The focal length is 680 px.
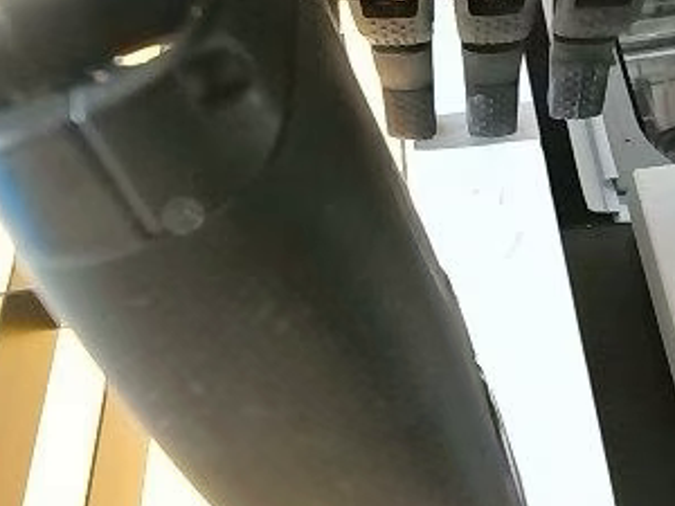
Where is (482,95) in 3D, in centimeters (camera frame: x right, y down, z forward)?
(3.6, -3.9, 16.4)

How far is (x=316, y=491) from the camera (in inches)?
2.76

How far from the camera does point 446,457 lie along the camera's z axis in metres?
0.07

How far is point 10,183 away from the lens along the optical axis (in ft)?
0.17

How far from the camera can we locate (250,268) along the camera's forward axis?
0.182 ft

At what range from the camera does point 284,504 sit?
0.07 m

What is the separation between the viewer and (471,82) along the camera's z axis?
162mm

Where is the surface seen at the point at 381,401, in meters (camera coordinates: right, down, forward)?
(0.004, 0.015, 0.067)

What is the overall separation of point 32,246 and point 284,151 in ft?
0.07

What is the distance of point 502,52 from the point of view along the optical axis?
151 mm

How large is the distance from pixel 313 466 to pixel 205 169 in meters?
0.03

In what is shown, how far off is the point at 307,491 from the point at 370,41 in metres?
0.10

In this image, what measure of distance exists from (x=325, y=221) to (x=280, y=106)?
0.033 feet

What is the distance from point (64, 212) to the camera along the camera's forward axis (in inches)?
2.08

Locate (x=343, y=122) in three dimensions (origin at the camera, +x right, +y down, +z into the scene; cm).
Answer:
(0.1, -1.1, 5.8)

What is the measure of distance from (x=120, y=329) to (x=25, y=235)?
10mm

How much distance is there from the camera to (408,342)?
2.63 inches
